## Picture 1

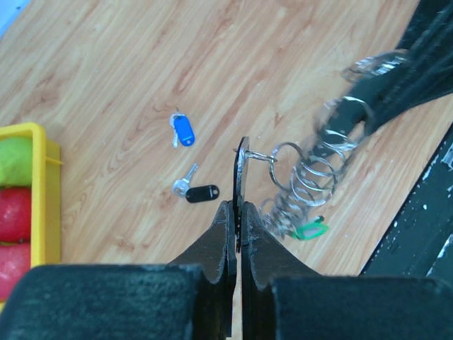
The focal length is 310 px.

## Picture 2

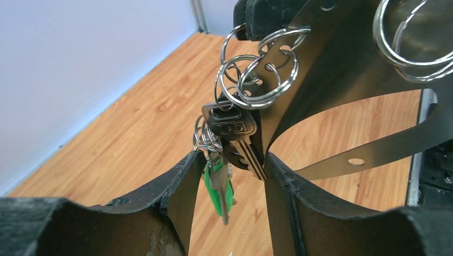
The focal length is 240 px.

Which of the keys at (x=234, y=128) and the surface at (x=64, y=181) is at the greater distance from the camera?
the surface at (x=64, y=181)
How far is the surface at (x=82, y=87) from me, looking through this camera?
62 centimetres
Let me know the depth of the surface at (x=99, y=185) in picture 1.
47 centimetres
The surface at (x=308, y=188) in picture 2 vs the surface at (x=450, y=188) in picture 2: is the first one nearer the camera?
yep
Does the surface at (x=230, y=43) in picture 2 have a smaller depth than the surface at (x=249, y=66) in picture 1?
nope
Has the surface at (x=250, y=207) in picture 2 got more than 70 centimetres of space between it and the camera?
nope
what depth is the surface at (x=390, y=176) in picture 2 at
40 centimetres
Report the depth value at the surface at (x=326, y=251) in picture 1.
39 centimetres
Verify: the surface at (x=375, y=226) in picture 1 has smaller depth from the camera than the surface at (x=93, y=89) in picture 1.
yep
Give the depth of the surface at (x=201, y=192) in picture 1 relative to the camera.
43 centimetres
